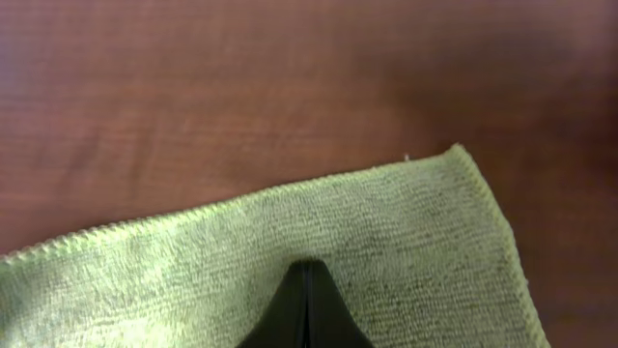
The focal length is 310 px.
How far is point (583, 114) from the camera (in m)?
0.11
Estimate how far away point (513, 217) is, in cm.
10.2
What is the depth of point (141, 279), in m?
0.10
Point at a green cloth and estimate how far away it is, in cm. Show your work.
Location: (159, 280)
Edge pixels: (35, 246), (515, 246)
Size in pixels = 515 - 35 = 480 px
Real size ≈ 15.8 cm
Depth = focal length * real size / size in pixels = 310 * 15.8 / 480 = 10.2 cm
